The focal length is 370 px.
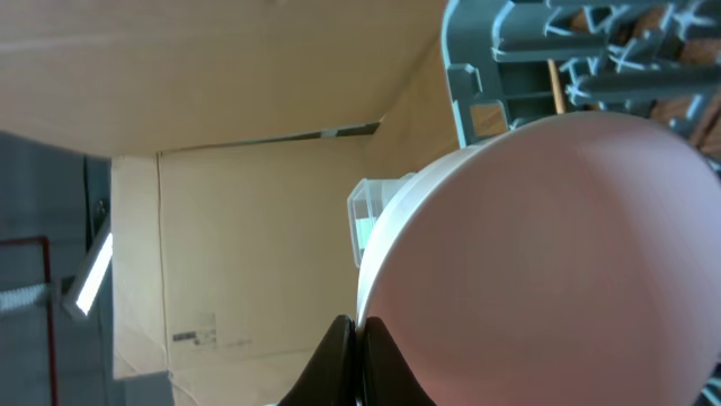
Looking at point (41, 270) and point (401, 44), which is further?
point (41, 270)

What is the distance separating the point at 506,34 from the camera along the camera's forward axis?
286 mm

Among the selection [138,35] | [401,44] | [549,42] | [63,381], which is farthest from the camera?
[63,381]

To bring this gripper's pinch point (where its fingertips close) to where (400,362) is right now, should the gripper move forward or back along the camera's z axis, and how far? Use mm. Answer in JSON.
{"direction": "back", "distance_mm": 27}

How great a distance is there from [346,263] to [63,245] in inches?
104.50

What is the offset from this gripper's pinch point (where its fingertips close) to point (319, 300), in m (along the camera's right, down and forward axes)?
(-0.117, 0.272, 1.035)

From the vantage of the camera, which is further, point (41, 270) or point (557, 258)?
point (41, 270)

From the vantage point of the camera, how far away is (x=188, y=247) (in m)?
1.05

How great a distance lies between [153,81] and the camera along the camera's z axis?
0.57 m

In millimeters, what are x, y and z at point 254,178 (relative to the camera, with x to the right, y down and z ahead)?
(-308, -67, 1093)

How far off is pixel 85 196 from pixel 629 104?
3342 mm

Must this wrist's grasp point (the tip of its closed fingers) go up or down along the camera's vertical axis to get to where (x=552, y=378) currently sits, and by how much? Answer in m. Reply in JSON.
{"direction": "down", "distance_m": 0.024}

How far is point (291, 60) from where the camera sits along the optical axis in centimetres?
56.5

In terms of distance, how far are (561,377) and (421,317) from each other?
0.05 metres

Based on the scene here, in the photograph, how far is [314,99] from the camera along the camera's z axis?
2.461 ft

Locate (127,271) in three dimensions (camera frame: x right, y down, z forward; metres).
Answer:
(-0.638, 0.194, 1.009)

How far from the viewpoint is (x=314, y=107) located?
31.43 inches

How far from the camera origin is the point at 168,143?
0.91 m

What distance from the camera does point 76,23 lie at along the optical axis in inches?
16.05

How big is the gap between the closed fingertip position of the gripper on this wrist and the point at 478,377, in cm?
5.3

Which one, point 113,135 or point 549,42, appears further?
point 113,135

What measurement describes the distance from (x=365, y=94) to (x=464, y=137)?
515mm

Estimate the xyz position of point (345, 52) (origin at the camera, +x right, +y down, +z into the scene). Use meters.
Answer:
(-0.018, -0.229, 0.561)

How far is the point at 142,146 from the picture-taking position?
90.4 centimetres

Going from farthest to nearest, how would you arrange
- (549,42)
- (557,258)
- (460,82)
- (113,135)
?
(113,135) → (460,82) → (549,42) → (557,258)

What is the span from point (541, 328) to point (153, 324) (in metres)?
1.14

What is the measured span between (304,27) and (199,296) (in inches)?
33.66
